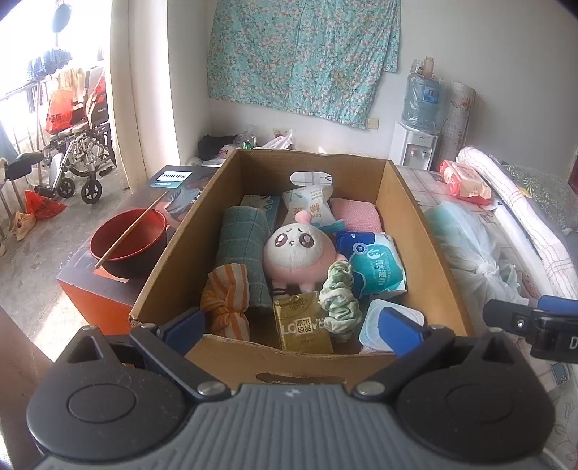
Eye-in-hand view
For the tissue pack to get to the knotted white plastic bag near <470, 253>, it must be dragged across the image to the right.
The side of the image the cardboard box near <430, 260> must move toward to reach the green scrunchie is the left.
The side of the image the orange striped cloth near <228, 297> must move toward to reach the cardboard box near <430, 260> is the right.
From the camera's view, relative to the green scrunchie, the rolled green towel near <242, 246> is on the left.
